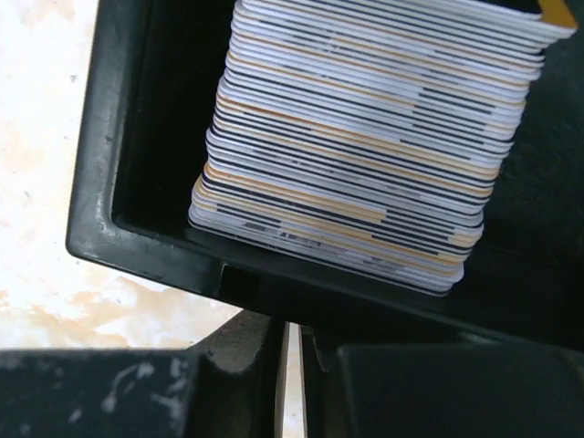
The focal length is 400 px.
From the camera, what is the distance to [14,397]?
0.032 m

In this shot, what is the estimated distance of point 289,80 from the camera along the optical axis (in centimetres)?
6.8

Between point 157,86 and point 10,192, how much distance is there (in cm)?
12.6

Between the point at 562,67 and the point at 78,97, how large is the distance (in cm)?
17.1

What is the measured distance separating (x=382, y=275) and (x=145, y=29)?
0.060 m

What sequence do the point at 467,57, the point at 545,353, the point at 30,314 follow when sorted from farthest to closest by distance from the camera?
the point at 30,314
the point at 467,57
the point at 545,353

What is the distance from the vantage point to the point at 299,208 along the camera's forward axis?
2.87 inches

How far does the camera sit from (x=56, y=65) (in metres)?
0.149

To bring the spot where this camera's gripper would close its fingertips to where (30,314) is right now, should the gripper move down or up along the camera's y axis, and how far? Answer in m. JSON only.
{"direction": "down", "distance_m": 0.020}

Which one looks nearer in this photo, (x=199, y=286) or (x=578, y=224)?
(x=199, y=286)

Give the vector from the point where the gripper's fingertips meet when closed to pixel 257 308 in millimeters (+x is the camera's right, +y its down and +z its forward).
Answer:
(-7, -5, -76)

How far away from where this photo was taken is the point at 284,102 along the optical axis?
6.9 cm

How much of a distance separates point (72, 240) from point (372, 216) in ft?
0.180

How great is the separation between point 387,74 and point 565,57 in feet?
0.322

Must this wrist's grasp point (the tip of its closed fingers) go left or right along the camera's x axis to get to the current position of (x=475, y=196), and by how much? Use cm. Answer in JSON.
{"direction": "right", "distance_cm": 3.2}

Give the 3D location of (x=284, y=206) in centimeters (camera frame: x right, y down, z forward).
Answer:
(-0.1, -0.2, 7.3)

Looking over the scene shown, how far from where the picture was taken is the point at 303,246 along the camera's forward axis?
7.4 cm

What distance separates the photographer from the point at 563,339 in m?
0.071

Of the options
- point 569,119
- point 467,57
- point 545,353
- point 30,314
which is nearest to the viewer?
point 545,353

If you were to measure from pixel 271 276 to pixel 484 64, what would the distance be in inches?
2.00

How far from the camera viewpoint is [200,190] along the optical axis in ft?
0.247

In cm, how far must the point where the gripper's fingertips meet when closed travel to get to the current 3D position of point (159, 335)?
6.4

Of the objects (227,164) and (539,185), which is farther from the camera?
(539,185)

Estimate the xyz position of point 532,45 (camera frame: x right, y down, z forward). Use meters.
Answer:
(0.039, -0.028, 0.063)

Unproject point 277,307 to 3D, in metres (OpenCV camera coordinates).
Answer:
(-0.003, 0.016, 0.072)

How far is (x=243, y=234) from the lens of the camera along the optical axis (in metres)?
0.075
